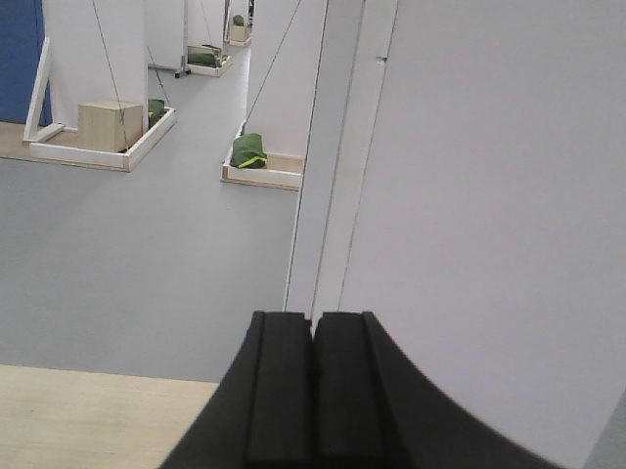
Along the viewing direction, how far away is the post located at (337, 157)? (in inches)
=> 20 in
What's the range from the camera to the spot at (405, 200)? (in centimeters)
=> 53 cm
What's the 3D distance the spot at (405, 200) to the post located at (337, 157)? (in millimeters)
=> 92 mm
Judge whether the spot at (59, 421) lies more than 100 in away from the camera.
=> No
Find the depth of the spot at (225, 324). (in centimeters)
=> 168 cm
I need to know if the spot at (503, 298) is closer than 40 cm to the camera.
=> No
